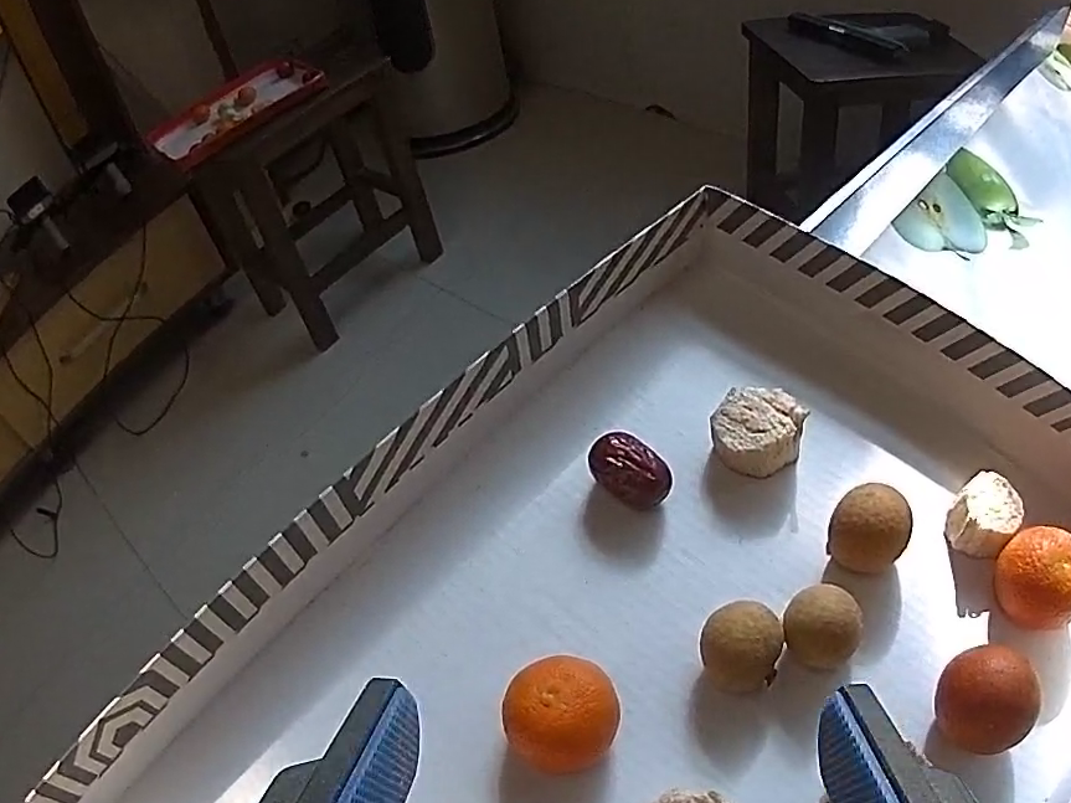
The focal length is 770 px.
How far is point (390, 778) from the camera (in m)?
0.10
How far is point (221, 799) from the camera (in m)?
0.20
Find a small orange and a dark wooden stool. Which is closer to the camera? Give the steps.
Small orange: at (560, 709), depth: about 19.1 cm
Dark wooden stool: at (242, 181), depth: about 107.0 cm
Compare the depths: 19.1 < 107.0
Closer to the camera: small orange
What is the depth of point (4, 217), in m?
1.17
